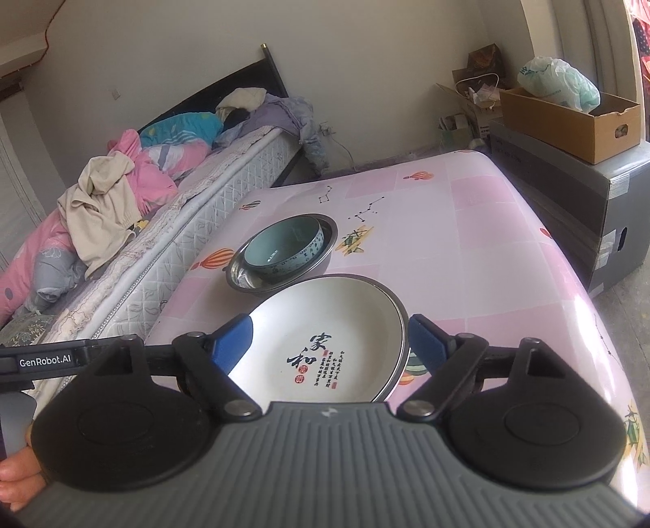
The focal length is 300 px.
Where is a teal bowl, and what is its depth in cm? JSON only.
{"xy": [287, 244], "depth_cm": 44.5}
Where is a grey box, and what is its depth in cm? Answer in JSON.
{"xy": [576, 193], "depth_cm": 56.5}
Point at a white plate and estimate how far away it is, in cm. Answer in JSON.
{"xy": [350, 325], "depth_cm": 30.4}
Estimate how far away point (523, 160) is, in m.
0.770
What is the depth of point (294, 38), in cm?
154.0
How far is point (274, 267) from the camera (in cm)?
36.8
